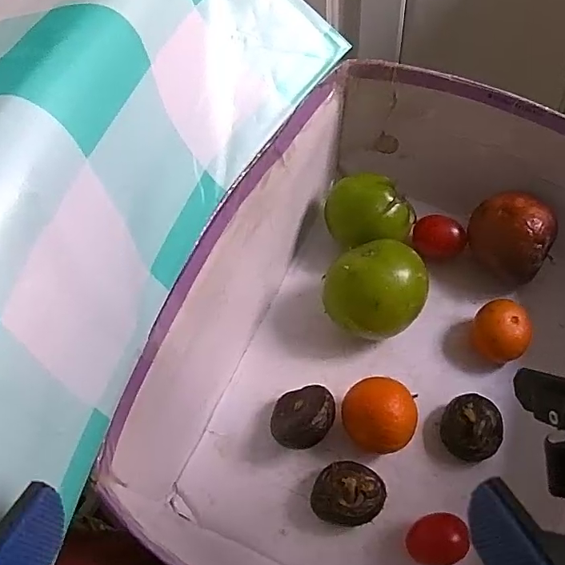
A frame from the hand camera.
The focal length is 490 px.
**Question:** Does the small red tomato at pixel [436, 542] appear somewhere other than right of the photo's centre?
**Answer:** No

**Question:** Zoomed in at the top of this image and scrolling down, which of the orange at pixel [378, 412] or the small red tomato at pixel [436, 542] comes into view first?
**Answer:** The orange

